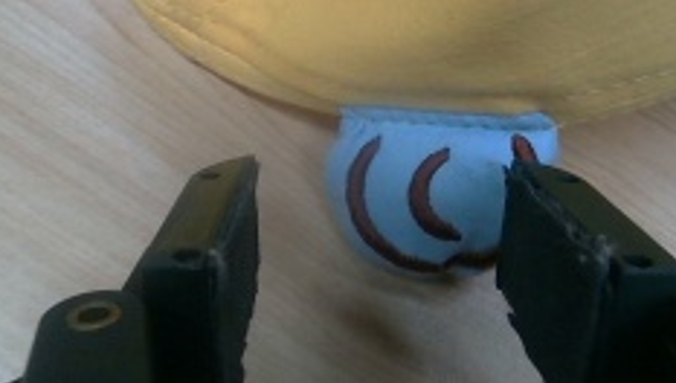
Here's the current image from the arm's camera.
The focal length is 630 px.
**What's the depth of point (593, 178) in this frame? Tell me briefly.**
Seen from the camera, point (593, 178) lies at a depth of 15.3 cm.

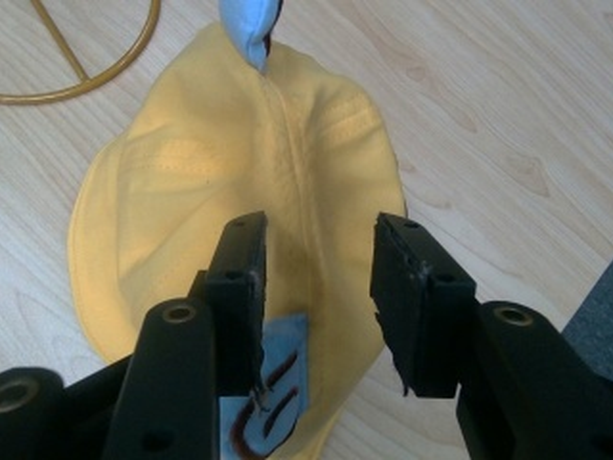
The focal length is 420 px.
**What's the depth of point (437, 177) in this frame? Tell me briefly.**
Seen from the camera, point (437, 177) lies at a depth of 28.6 cm.

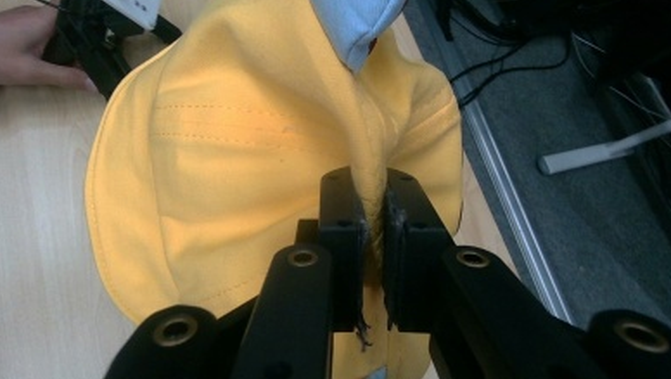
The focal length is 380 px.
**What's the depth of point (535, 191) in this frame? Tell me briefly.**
Seen from the camera, point (535, 191) lies at a depth of 137.5 cm.

